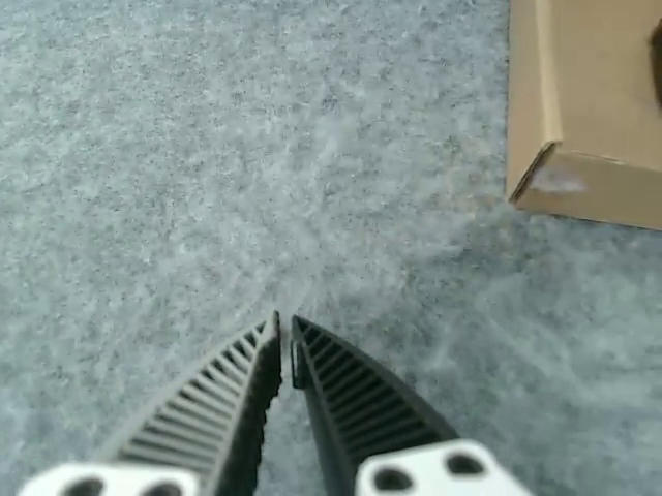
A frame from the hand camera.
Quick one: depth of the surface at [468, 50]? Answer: approximately 219 mm
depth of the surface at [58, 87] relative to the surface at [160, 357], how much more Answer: approximately 58 mm
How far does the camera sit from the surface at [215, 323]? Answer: approximately 169 mm
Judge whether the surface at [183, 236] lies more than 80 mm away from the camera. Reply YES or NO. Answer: YES
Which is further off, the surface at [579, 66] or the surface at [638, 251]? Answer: the surface at [579, 66]
